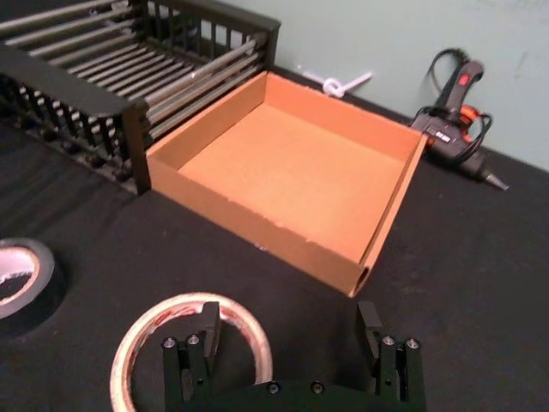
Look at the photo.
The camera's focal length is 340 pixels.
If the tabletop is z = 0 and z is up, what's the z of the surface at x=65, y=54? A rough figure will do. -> 3 centimetres
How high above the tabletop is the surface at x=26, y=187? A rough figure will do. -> 0 centimetres
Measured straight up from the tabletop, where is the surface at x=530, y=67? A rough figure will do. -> 10 centimetres
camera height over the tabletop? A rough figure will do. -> 22 centimetres
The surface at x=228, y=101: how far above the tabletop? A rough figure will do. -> 4 centimetres
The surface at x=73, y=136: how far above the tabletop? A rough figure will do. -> 2 centimetres
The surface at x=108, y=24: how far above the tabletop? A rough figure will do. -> 4 centimetres
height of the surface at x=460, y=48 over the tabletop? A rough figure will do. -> 10 centimetres
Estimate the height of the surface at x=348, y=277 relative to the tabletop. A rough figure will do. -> 2 centimetres
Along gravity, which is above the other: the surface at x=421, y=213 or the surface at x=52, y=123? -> the surface at x=52, y=123
